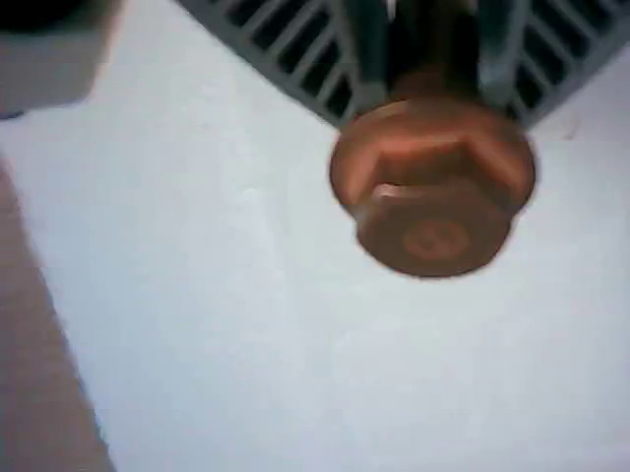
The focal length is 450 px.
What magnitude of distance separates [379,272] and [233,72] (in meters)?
0.19

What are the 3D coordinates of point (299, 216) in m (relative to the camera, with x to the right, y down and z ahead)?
(-0.004, -0.010, 0.338)

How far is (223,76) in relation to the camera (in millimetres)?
332

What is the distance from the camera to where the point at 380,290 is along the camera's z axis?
35.0cm

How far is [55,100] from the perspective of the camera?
298 millimetres

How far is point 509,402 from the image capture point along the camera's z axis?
372 millimetres

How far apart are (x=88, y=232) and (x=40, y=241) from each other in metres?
0.03

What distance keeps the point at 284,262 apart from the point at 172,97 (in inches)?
5.62

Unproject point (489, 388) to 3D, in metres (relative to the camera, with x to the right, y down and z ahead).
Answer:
(0.152, 0.130, 0.369)

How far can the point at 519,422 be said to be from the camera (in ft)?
1.22

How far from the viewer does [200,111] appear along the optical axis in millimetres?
325

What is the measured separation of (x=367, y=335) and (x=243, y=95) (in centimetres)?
20.4

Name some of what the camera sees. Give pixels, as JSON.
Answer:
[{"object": "bolt", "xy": [433, 202]}]

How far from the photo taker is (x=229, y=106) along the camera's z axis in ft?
1.09

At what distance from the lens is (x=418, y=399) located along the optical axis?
350 millimetres
